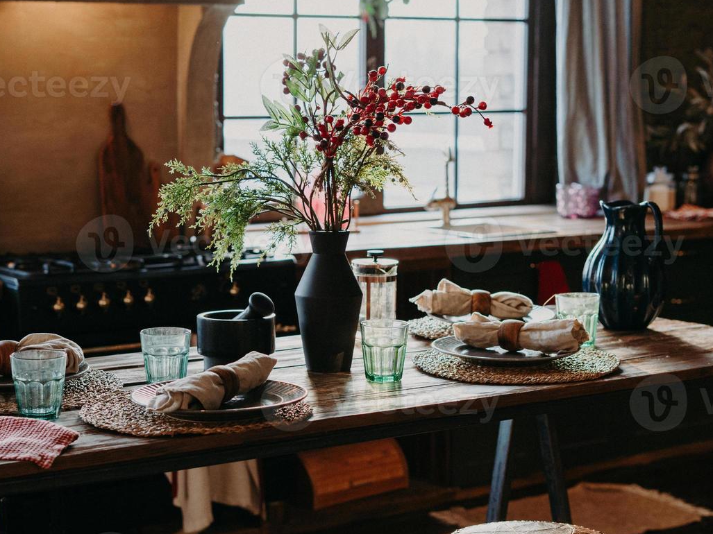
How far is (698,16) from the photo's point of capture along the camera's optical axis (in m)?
5.07

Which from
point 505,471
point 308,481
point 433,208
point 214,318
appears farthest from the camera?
point 433,208

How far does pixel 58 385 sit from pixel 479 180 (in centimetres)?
327

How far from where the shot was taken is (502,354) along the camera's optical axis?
2.22m

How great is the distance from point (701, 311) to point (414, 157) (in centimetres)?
133

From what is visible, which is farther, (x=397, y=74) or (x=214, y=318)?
(x=397, y=74)

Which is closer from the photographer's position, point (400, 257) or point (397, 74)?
point (400, 257)

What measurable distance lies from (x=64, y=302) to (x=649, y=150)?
2954 millimetres

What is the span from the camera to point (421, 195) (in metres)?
4.63

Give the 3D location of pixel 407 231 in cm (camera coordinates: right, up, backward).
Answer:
(19, 13, -411)

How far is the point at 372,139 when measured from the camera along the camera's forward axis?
206 centimetres

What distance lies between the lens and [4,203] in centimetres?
358

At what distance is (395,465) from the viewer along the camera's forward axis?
12.3 ft

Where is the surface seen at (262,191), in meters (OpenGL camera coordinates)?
(-0.18, 0.14, -2.08)

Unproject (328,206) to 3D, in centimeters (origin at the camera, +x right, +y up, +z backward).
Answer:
(-5, 12, -212)

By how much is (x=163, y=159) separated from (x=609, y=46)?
6.56ft

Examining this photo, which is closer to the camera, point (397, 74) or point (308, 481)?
point (308, 481)

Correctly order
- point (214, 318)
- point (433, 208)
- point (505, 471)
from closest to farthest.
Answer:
point (214, 318), point (505, 471), point (433, 208)

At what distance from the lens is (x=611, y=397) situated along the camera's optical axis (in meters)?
2.12

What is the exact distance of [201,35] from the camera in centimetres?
364

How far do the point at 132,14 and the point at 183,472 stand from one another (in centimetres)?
157

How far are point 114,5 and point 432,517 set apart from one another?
2063 mm

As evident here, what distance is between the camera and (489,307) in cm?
253
